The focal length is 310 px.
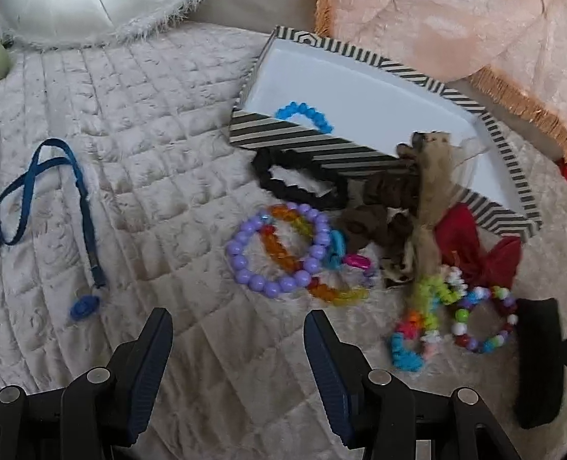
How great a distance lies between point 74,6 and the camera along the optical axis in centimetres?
26.5

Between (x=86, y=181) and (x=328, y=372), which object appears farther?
(x=86, y=181)

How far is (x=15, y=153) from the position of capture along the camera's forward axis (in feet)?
0.651

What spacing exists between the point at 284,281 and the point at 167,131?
0.167m

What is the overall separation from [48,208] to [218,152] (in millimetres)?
141

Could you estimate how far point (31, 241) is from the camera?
0.160m

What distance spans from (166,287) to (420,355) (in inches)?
6.32

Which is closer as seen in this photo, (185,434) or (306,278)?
(185,434)

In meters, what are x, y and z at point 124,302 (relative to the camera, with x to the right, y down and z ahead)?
(-0.088, 0.040, 0.156)

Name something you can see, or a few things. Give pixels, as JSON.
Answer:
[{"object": "purple bead bracelet", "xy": [281, 250]}]

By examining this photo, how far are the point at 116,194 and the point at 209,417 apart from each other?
157mm

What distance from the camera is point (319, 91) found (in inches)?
12.95

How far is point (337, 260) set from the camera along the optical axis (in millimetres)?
189

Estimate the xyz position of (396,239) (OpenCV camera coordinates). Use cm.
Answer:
(7.9, 0.6, 20.8)

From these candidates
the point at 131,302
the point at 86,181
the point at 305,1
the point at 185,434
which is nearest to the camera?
the point at 185,434

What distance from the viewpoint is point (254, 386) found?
5.95 inches

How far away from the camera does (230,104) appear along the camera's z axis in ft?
0.958

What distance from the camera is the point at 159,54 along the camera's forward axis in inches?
12.98
